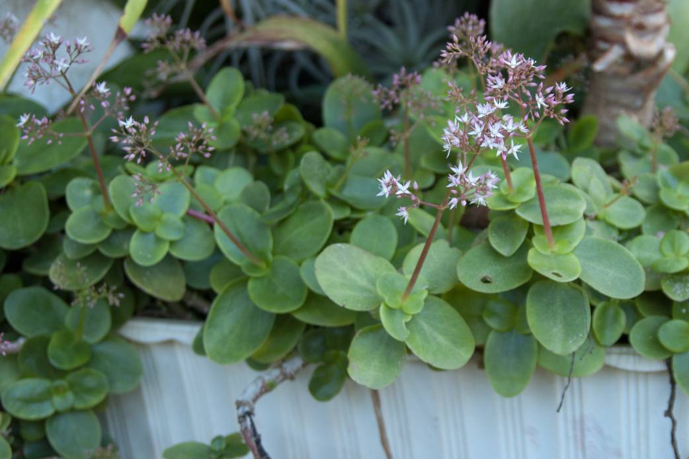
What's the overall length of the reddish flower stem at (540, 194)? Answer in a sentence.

I'd guess 0.071 m.

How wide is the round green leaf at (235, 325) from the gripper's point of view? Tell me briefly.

0.043 m wide.

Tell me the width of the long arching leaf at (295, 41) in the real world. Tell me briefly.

0.027 m or so.

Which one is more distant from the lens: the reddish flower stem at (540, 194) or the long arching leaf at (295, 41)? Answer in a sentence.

The long arching leaf is further.

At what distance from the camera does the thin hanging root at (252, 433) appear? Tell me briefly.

Approximately 0.853 m.

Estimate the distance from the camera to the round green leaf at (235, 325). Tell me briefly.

About 0.850 m.

